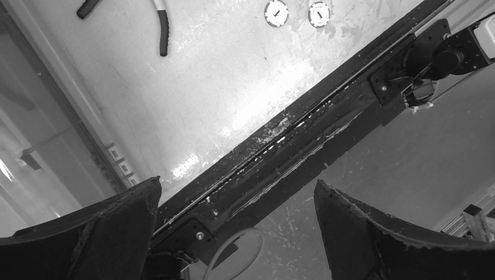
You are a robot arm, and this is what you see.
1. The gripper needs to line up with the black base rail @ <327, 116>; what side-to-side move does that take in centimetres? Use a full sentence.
Compared with the fingertips, the black base rail @ <327, 116> sits off to the side by 15.2 cm right.
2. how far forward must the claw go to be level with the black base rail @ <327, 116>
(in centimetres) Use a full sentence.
The along-axis distance from the fingertips to the black base rail @ <327, 116> works out to 26.9 cm.
